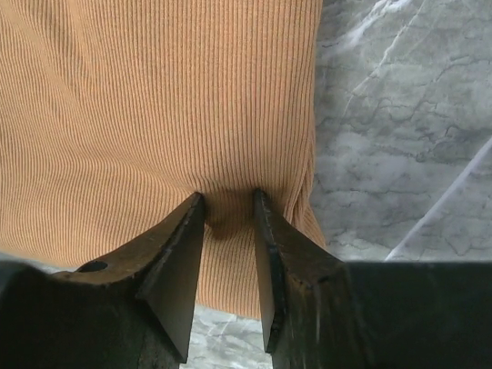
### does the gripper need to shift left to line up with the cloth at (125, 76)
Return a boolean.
true

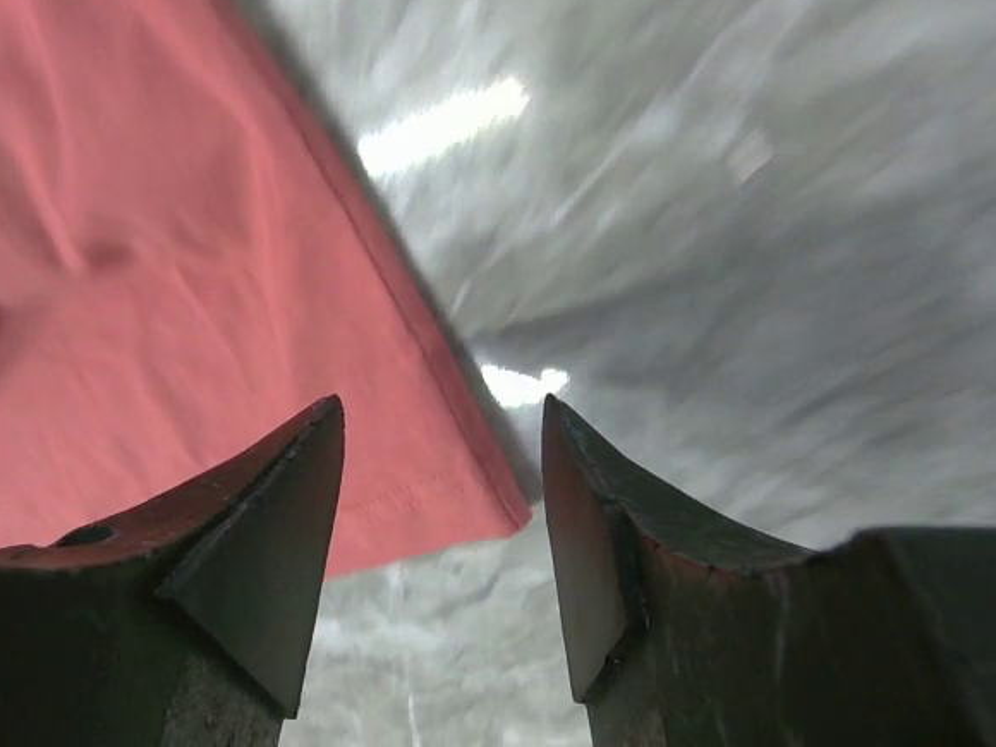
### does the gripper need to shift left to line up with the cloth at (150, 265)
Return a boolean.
true

